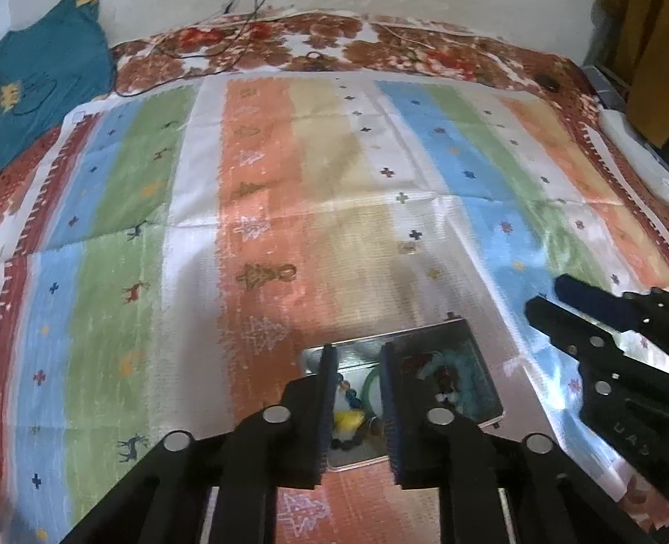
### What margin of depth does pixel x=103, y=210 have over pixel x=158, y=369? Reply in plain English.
4.0in behind.

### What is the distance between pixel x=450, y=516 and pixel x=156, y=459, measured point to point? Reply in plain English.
~2.5in

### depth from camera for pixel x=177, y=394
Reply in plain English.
About 9.9in.

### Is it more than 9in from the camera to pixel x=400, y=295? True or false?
True.

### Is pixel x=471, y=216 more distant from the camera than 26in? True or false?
False.

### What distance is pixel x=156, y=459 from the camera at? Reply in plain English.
Around 2.3in.

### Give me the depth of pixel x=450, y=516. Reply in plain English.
Somewhere near 1.7in.

